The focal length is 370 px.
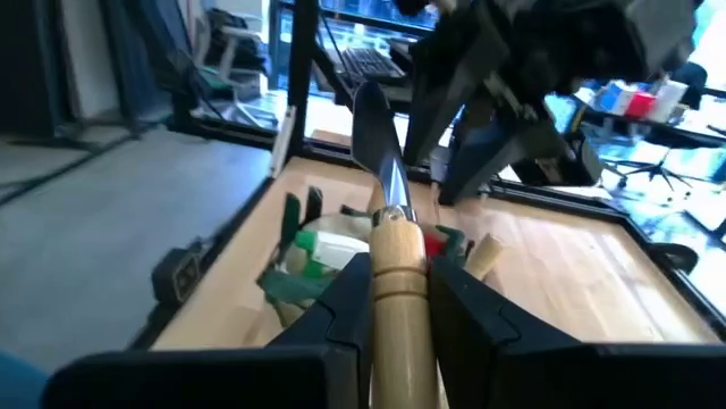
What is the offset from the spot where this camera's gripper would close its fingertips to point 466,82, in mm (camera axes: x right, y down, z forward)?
(39, -82, 82)

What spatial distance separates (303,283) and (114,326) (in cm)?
136.6

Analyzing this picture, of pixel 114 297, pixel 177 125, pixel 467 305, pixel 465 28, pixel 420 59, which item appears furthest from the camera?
pixel 114 297

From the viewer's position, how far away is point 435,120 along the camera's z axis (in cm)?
18.9

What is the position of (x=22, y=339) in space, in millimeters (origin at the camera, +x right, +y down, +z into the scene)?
(-1141, 440, 1197)

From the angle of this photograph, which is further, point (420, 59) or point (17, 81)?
point (17, 81)

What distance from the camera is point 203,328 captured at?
0.401m

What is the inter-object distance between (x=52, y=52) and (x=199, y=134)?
2.058 m

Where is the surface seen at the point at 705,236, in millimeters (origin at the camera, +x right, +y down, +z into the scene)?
(2458, 240, 2687)

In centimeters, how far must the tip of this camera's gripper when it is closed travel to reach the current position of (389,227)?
1.3

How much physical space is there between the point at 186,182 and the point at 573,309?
2101 millimetres

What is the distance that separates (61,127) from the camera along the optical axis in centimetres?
225.1

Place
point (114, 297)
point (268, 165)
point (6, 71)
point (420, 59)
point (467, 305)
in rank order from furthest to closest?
point (6, 71) → point (114, 297) → point (268, 165) → point (420, 59) → point (467, 305)

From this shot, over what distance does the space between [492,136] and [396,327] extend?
0.169 m

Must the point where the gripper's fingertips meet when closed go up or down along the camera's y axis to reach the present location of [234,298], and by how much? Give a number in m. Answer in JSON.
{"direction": "down", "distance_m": 0.095}

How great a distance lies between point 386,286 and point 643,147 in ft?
13.295

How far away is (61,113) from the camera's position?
223.8 cm

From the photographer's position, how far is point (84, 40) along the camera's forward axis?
2269 millimetres

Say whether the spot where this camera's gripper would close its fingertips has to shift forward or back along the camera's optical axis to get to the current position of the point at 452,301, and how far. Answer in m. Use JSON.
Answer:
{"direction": "back", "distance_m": 0.031}

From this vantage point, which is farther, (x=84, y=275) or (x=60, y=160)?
(x=60, y=160)

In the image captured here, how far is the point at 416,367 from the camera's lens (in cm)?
8.6

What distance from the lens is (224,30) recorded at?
2275 millimetres

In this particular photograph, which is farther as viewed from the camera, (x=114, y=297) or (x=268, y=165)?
(x=114, y=297)

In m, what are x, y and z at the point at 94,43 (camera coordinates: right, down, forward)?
(-1.773, -1.030, 2.343)

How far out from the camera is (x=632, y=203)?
299.5 centimetres

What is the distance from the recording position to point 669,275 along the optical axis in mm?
643

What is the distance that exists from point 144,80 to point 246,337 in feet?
9.087
